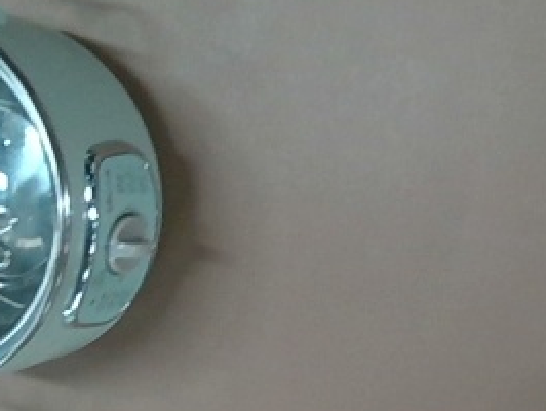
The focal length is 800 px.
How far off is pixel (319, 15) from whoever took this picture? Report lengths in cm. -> 57.2 cm.
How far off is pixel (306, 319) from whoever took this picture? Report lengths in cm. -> 58.6 cm.
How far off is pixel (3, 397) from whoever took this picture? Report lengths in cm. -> 67.6 cm.
